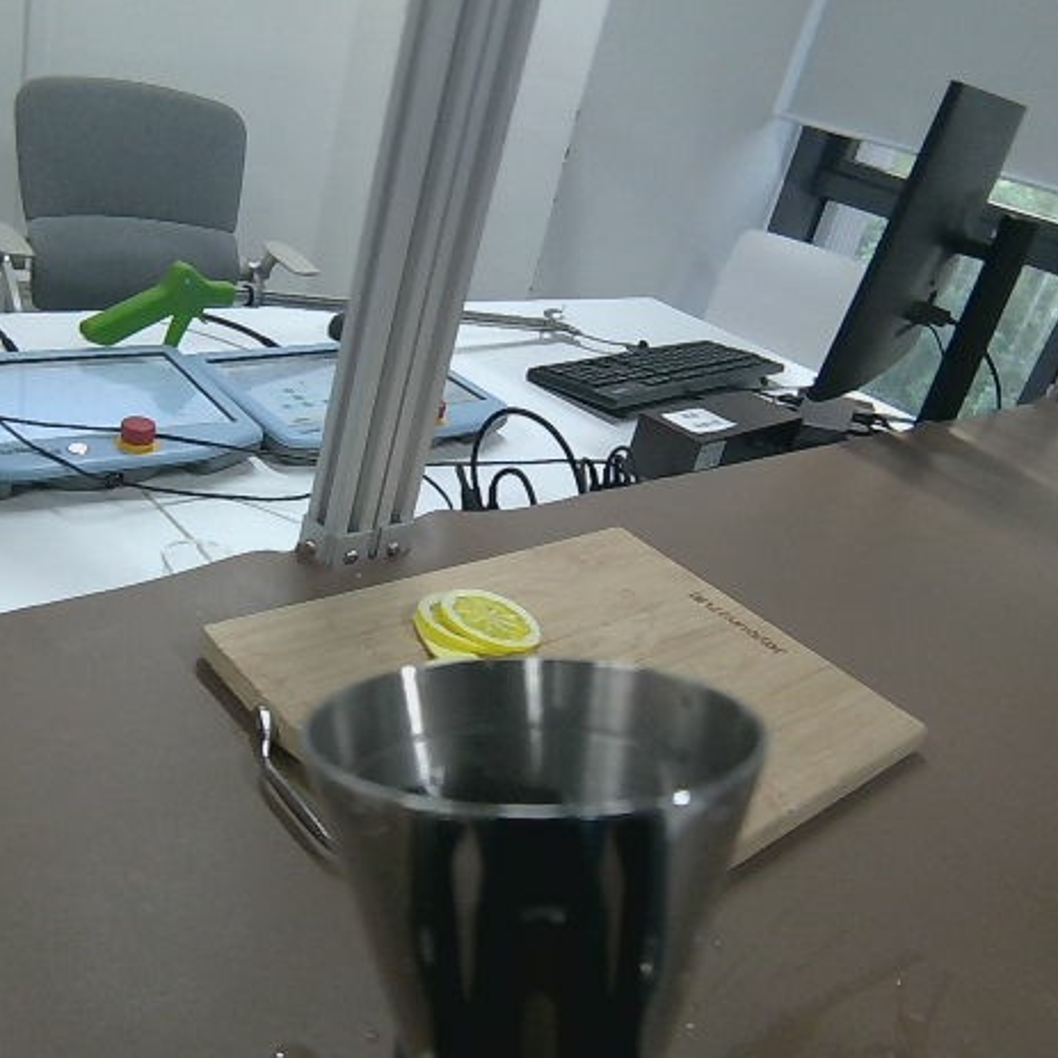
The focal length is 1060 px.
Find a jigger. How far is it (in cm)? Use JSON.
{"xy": [533, 816], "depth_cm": 21.2}
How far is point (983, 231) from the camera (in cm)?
122.5
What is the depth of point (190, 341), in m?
1.165
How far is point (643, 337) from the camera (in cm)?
165.8
